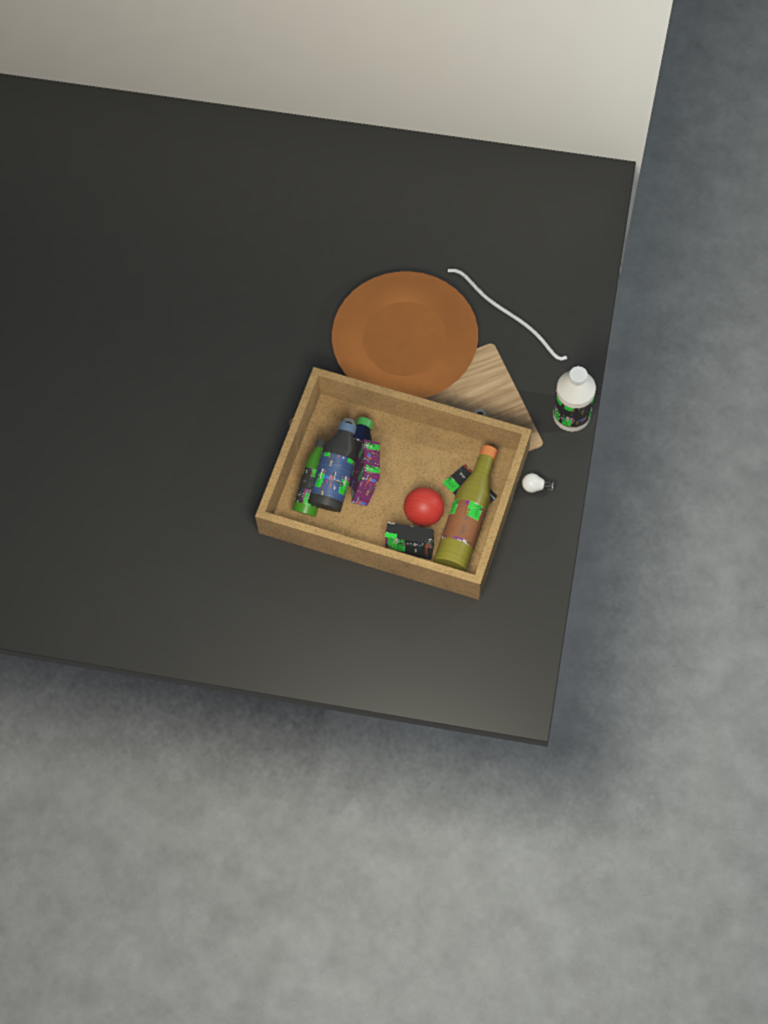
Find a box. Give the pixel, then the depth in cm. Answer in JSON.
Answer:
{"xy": [366, 472], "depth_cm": 295.8}

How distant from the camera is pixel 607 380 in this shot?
13.220 ft

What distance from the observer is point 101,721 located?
3742mm

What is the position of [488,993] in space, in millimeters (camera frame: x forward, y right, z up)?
(3505, 207, -954)

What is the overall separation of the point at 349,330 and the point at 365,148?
403mm

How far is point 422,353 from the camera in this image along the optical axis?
320.2 cm

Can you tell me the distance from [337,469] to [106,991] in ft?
4.094

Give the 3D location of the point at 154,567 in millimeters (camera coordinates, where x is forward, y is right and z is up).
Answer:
(3056, -397, -96)

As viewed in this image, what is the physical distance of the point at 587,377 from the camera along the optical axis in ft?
9.960

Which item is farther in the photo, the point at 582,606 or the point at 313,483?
the point at 582,606

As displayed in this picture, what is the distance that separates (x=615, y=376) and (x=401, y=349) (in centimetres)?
96.4

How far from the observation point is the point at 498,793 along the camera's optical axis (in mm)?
3662

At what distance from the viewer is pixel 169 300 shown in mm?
3263

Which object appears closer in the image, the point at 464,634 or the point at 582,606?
the point at 464,634

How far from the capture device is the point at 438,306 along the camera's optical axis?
3.235m

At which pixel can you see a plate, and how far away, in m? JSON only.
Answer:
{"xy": [405, 333], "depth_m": 3.219}

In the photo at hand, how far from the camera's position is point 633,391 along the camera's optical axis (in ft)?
13.179

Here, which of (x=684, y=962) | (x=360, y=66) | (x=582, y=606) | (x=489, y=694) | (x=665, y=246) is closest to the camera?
(x=489, y=694)

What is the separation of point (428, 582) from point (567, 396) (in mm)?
399
